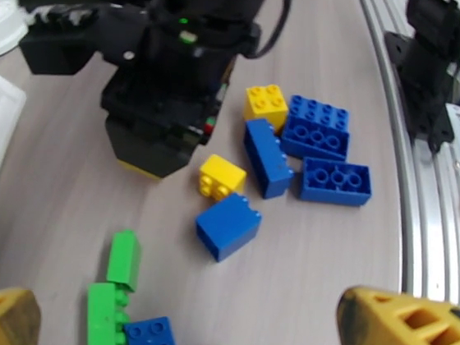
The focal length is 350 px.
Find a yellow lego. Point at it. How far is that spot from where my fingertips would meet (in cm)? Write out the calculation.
Where the fingertips would meet: at (189, 315), depth ≈ 9.0 cm
Yellow lego: at (221, 178), depth ≈ 26.7 cm
Forward = object depth − fingertip depth = 26.7 − 9.0 = 17.7 cm
Right of the fingertips ≈ 2.9 cm
Down from the fingertips ≈ -2.4 cm
Distance = √(forward² + right² + down²) = √(17.7² + 2.9² + (-2.4)²) = 18.1 cm
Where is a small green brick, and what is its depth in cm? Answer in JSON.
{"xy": [125, 250], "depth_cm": 23.7}
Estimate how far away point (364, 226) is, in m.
0.263
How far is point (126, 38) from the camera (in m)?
0.207
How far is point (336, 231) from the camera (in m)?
0.264
